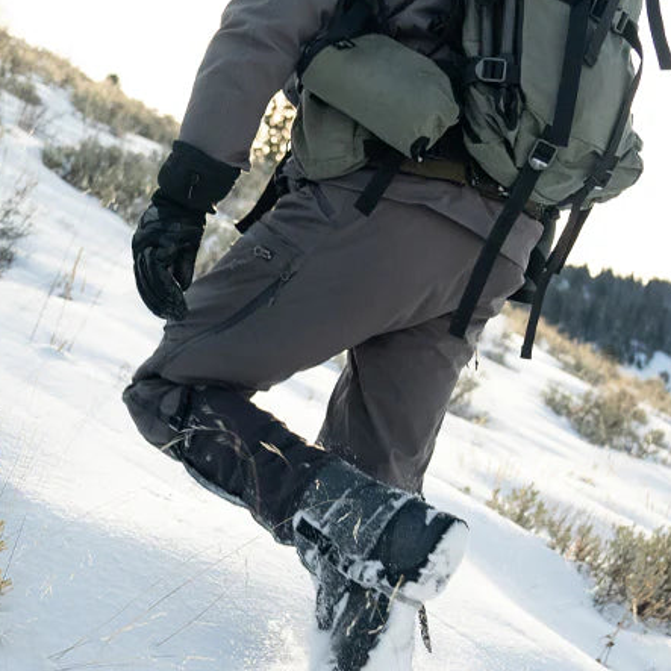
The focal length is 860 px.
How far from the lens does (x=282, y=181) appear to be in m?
2.01

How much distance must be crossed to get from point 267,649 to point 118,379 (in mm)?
1766

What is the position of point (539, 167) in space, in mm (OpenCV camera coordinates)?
(410, -338, 1707)

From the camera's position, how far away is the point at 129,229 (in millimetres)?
6965

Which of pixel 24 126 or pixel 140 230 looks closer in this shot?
pixel 140 230

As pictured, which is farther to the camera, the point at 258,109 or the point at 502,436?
the point at 502,436

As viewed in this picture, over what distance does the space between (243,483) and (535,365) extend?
420 inches

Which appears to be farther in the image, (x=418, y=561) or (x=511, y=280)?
(x=511, y=280)

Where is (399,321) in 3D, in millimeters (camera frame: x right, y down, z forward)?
(137, -31, 1855)

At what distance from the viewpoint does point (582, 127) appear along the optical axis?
1720 mm

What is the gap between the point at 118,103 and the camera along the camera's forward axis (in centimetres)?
1295

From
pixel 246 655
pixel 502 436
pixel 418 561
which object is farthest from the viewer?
pixel 502 436

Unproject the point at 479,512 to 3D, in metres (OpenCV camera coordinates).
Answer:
(0.68, 0.83, 4.14)

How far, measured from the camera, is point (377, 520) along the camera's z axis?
62.9 inches

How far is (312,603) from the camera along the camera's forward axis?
217 centimetres

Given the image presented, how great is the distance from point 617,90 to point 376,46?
53 centimetres

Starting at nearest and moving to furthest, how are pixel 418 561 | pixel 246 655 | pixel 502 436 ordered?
pixel 418 561, pixel 246 655, pixel 502 436

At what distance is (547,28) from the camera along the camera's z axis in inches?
66.1

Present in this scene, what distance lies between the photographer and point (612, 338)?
2241 inches

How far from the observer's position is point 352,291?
1.74m

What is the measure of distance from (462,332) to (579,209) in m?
0.46

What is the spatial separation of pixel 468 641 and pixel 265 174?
401 inches

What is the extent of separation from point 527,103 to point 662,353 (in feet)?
210
